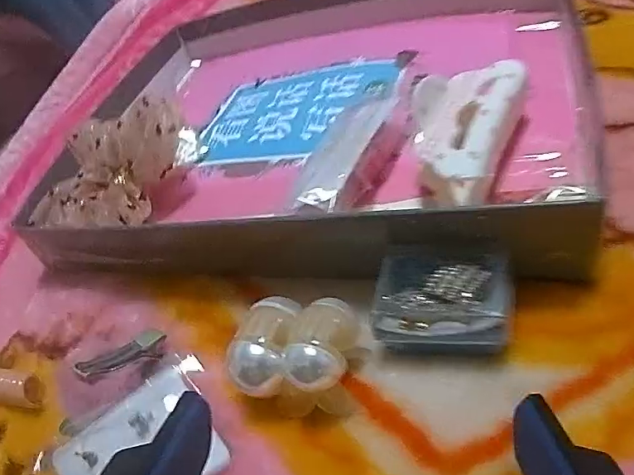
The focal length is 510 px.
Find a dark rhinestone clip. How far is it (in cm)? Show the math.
Pixel: (442, 297)
Endpoints: (378, 306), (488, 286)
Apparent span = √((488 − 378)² + (306 − 286)²) = 112 px
Actual span ≈ 3.6 cm
Distance from the camera = focal length × actual span / apparent span = 510 × 3.6 / 112 = 16.4 cm
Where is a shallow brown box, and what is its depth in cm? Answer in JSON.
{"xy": [318, 235], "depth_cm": 18.0}
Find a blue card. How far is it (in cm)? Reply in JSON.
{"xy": [293, 115], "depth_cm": 27.9}
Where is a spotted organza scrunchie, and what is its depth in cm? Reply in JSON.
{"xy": [119, 169], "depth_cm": 24.6}
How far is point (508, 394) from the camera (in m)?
0.153
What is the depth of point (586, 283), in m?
0.170
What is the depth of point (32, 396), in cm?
20.1
